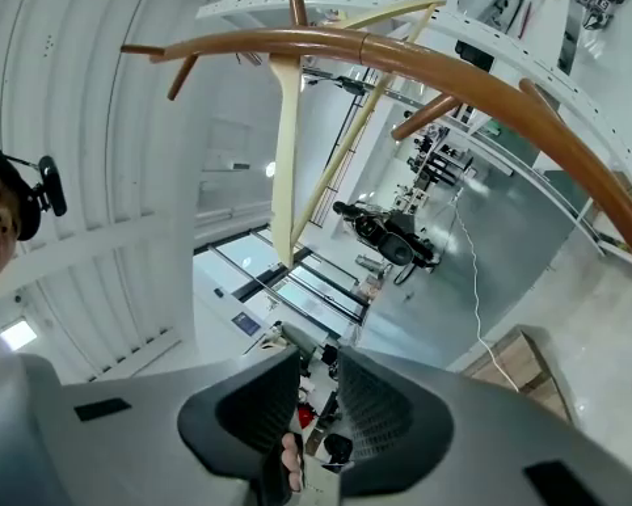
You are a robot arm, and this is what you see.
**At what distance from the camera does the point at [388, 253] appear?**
Approximately 2.25 meters.

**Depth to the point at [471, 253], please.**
I'd say 1.58 meters.

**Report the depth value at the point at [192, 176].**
The depth is 1.52 meters.

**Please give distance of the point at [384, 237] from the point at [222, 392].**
~2.31 meters

